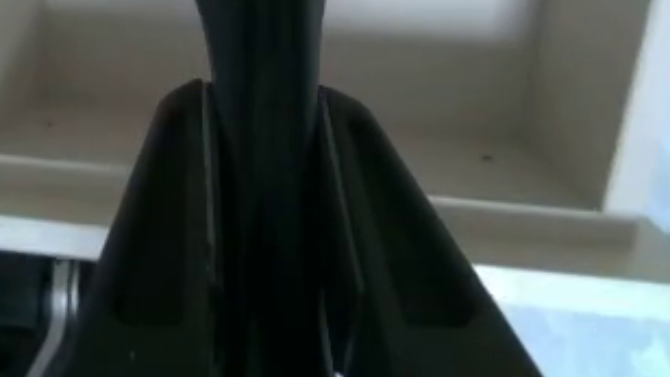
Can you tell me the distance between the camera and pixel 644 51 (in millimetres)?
381

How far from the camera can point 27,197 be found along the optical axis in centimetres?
34.7

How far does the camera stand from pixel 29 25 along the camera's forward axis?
16.96 inches

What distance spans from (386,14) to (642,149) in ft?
0.60

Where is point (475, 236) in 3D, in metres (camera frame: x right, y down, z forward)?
(0.069, 0.024, 0.385)

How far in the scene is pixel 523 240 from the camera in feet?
1.27

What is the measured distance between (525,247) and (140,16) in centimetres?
28.5

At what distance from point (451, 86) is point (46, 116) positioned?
278 mm

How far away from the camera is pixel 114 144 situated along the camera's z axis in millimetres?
412

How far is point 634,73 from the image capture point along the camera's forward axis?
0.39 meters

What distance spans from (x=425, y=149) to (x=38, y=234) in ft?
0.87

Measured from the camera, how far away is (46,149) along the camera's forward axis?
1.287ft

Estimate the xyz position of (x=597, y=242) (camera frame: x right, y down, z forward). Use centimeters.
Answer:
(13.1, 2.7, 39.6)

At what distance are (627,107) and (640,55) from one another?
0.089 ft

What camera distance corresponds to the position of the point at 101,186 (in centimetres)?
35.9

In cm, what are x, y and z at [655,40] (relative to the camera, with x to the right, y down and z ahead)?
(15.5, -7.4, 37.8)

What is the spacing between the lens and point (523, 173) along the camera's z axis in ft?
1.54
